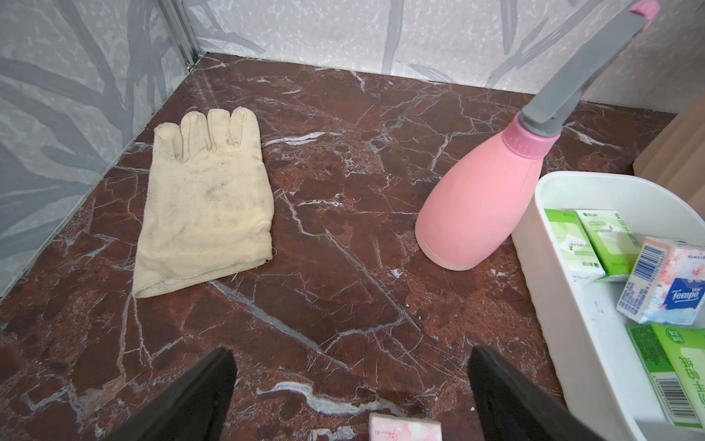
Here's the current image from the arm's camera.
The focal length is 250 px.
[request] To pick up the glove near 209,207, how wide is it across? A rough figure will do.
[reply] Roughly 0.15 meters
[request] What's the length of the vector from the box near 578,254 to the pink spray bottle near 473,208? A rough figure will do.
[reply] Roughly 0.14 meters
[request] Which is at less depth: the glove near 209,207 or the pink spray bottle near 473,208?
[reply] The pink spray bottle
